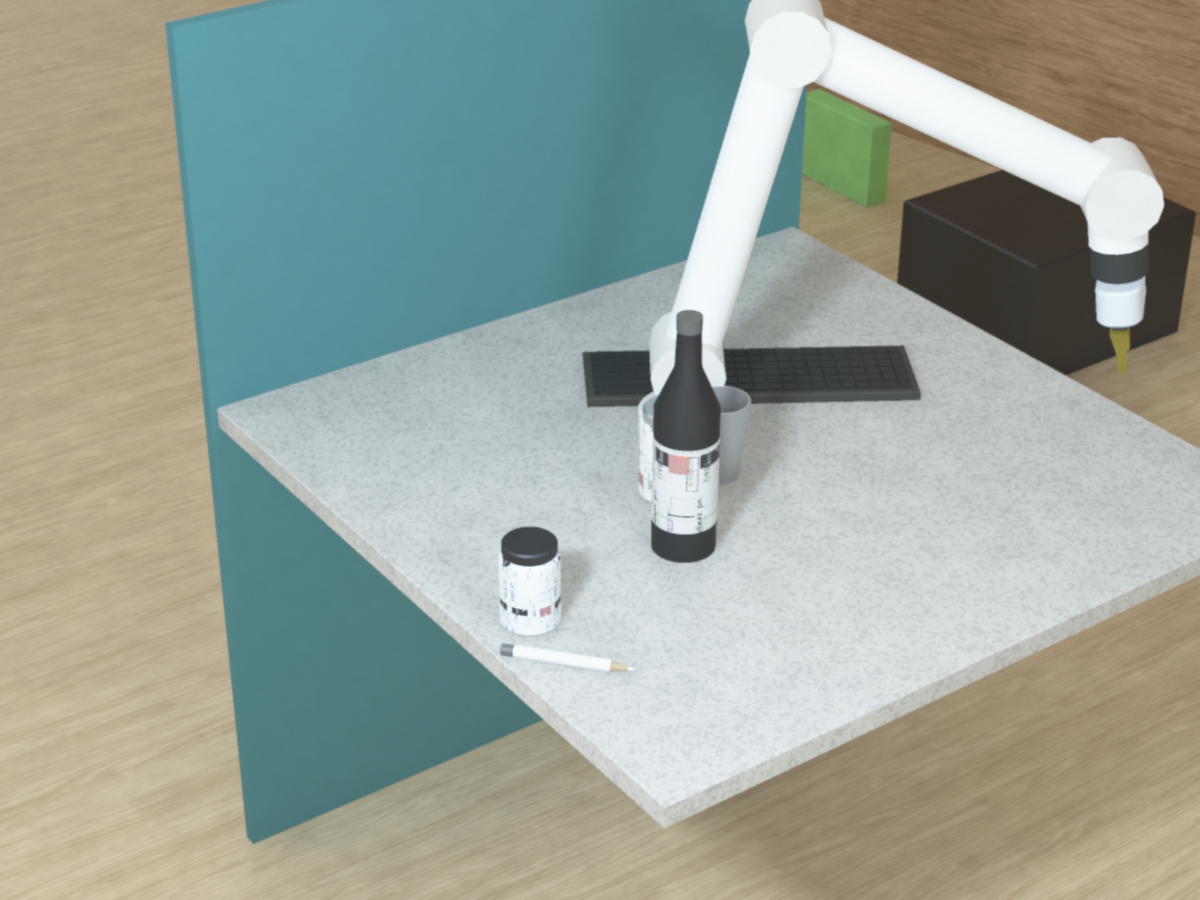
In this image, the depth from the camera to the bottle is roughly 8.1 ft.
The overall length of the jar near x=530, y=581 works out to 0.4 ft.
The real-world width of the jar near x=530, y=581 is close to 0.2 ft.
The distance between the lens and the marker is 7.8 ft.
